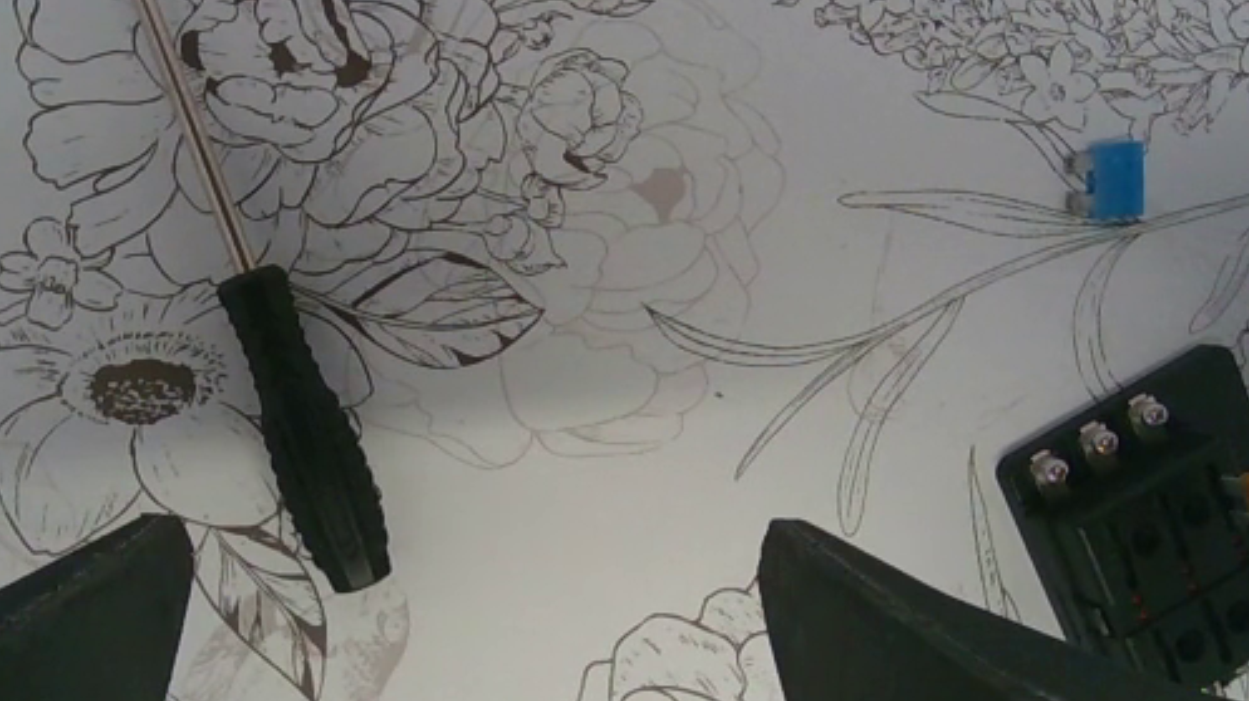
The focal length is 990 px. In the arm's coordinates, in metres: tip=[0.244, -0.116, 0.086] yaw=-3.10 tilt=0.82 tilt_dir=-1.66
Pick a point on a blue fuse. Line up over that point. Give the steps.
Blue fuse: pixel (1112, 164)
Spot straight below the gripper: (406, 472)
Offset right in the picture ≈ 0.178 m
Offset up in the picture ≈ 0.076 m
Picture right, in the arm's axes = (cos(yaw), sin(yaw)) = (cos(-3.10), sin(-3.10)) = (-0.999, -0.042)
Picture up, in the arm's axes = (-sin(yaw), cos(yaw)) = (0.042, -0.999)
Move = offset right × picture right + offset up × picture up = 0.178 × (-0.999, -0.042) + 0.076 × (0.042, -0.999) = (-0.175, -0.083) m
Target = tip + move = (0.244, -0.116) + (-0.175, -0.083) = (0.069, -0.199) m
Length of the move = √((-0.175)² + (-0.083)²) = 0.194 m
Already lined up (within 0.02 m)? 0.194 ≥ 0.02, so no
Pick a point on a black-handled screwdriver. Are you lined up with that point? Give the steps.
Black-handled screwdriver: pixel (317, 458)
Spot straight below the gripper: (406, 472)
Offset right in the picture ≈ -0.020 m
Offset up in the picture ≈ 0.006 m
Picture right, in the arm's axes = (cos(yaw), sin(yaw)) = (cos(-3.10), sin(-3.10)) = (-0.999, -0.042)
Picture up, in the arm's axes = (-sin(yaw), cos(yaw)) = (0.042, -0.999)
Move = offset right × picture right + offset up × picture up = -0.020 × (-0.999, -0.042) + 0.006 × (0.042, -0.999) = (0.020, -0.005) m
Target = tip + move = (0.244, -0.116) + (0.020, -0.005) = (0.264, -0.121) m
Length of the move = √(0.020² + (-0.005)²) = 0.021 m
Lined up (within 0.02 m)? 0.021 ≥ 0.02, so no
